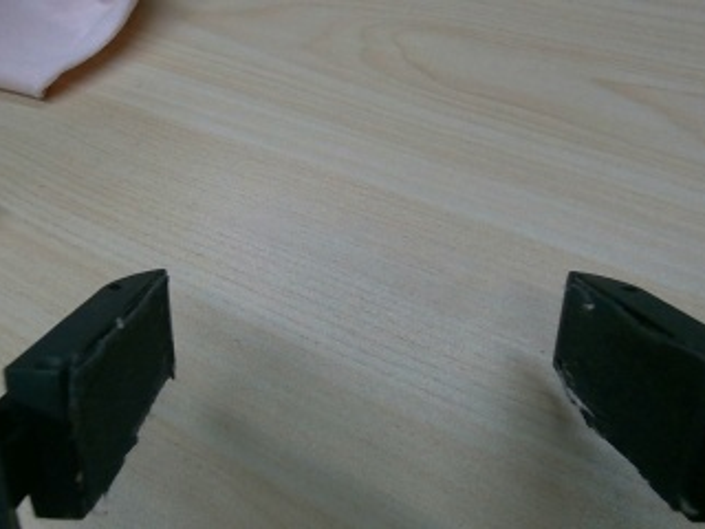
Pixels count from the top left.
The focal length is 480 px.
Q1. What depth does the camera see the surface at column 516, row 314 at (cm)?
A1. Around 12.2 cm.

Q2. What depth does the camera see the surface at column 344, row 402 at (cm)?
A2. Around 11.1 cm.

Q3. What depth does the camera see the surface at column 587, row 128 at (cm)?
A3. Around 15.3 cm.

